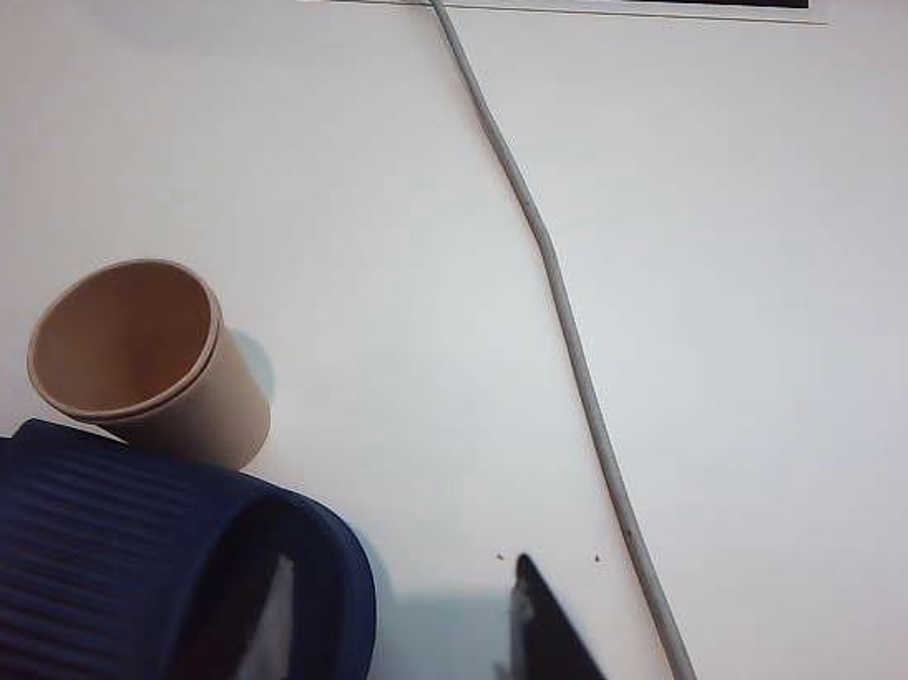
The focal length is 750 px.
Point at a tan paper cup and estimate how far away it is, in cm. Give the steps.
Location: (150, 357)
Edges: (45, 310), (264, 396)
Apparent size = √((264 - 45)² + (396 - 310)²) = 235 px
Physical size ≈ 10.3 cm
Depth = focal length · physical size / apparent size = 750 · 10.3 / 235 = 32.9 cm
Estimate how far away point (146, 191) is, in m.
0.49
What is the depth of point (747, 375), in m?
0.37
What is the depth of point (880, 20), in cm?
49.9
